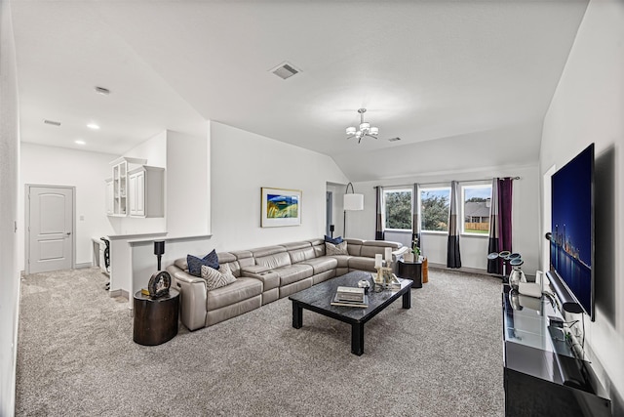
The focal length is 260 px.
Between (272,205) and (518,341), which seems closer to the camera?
(518,341)

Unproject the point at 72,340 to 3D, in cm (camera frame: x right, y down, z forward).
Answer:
(-259, 142, 278)

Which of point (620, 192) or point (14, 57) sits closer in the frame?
point (620, 192)

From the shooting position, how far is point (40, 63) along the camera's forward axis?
107 inches

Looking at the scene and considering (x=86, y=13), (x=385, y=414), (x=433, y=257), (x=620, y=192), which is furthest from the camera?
(x=433, y=257)

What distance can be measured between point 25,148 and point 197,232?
4.29 meters

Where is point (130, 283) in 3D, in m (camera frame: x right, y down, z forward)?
(-2.44, 1.01, 3.45)

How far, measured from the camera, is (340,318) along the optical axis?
2623 millimetres

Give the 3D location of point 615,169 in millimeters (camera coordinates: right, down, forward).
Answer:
(1481, -190, 1254)

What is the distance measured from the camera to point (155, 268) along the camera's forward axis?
3.67m

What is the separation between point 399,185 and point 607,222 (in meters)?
5.93

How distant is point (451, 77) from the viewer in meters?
2.79

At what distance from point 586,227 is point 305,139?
4.52m

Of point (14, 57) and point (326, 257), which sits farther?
point (326, 257)

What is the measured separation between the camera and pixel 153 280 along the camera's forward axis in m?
2.84

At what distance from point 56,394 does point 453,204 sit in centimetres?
699

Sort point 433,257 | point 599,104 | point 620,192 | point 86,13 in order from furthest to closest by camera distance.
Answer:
1. point 433,257
2. point 86,13
3. point 599,104
4. point 620,192

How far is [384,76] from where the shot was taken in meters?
2.81

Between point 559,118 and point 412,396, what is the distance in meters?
3.16

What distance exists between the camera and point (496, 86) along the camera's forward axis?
2.96m

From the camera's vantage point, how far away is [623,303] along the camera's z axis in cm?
117

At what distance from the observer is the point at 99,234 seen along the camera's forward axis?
634cm

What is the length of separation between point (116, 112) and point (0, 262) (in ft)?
11.6
